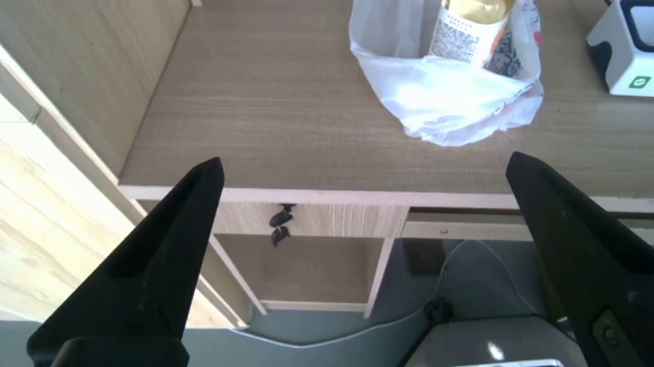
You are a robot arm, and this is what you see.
(1) Identify whichever of the point at (439, 63) and the point at (609, 348) lies farther from the camera.
Solution: point at (439, 63)
(2) What's the depth to the point at (625, 262)? [cm] A rough figure will do. Number only.
Solution: 8
(3) Check whether the point at (224, 148) lies at a greater depth than the point at (601, 14). True or false?
Solution: False
(4) Depth to the point at (479, 263), please. [cm] A rough figure will do. Number only.
Solution: 110
(5) Is the point at (330, 103) at less than 20 cm from the camera? True or false?
Solution: False
